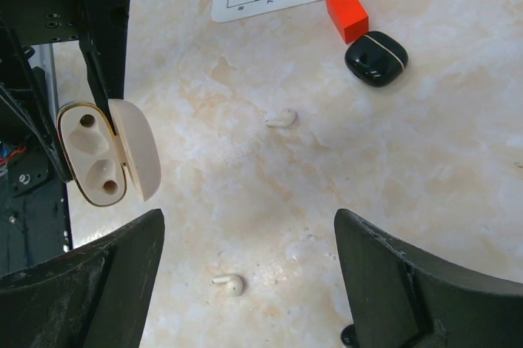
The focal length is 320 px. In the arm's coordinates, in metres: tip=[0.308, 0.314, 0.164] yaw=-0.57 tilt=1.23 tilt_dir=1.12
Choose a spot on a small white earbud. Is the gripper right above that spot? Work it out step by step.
Small white earbud: at (232, 280)
Where the gripper would land: (304, 249)
Error right in the image ≈ -0.065 m
Error up in the image ≈ -0.027 m
Image right, in the arm's axes = (cos(yaw), sin(yaw)) = (cos(-0.57), sin(-0.57)) = (0.842, -0.540)
Image up, in the arm's axes = (-sin(yaw), cos(yaw)) = (0.540, 0.842)
Move = error right · image right + error up · image up = -0.065 · (0.842, -0.540) + (-0.027) · (0.540, 0.842) = (-0.069, 0.012) m
Goal = tip + move = (0.308, 0.314) + (-0.069, 0.012) = (0.239, 0.326) m
Length of the move = √((-0.069)² + 0.012²) = 0.070 m
Lined up (within 0.02 m)? 0.070 ≥ 0.02, so no
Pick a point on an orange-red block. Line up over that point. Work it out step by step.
Orange-red block: at (346, 10)
Where the gripper would land: (304, 249)
Error right in the image ≈ 0.056 m
Error up in the image ≈ 0.220 m
Image right, in the arm's axes = (cos(yaw), sin(yaw)) = (cos(-0.57), sin(-0.57)) = (0.842, -0.540)
Image up, in the arm's axes = (-sin(yaw), cos(yaw)) = (0.540, 0.842)
Move = error right · image right + error up · image up = 0.056 · (0.842, -0.540) + 0.220 · (0.540, 0.842) = (0.166, 0.155) m
Goal = tip + move = (0.308, 0.314) + (0.166, 0.155) = (0.474, 0.469) m
Length of the move = √(0.166² + 0.155²) = 0.227 m
Already lined up (within 0.02 m)? 0.227 ≥ 0.02, so no
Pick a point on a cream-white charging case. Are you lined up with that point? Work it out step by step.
Cream-white charging case: at (101, 152)
Where the gripper would land: (304, 249)
Error right in the image ≈ -0.065 m
Error up in the image ≈ 0.029 m
Image right, in the arm's axes = (cos(yaw), sin(yaw)) = (cos(-0.57), sin(-0.57)) = (0.842, -0.540)
Image up, in the arm's axes = (-sin(yaw), cos(yaw)) = (0.540, 0.842)
Move = error right · image right + error up · image up = -0.065 · (0.842, -0.540) + 0.029 · (0.540, 0.842) = (-0.039, 0.060) m
Goal = tip + move = (0.308, 0.314) + (-0.039, 0.060) = (0.269, 0.374) m
Length of the move = √((-0.039)² + 0.060²) = 0.072 m
Lined up (within 0.02 m)? 0.072 ≥ 0.02, so no
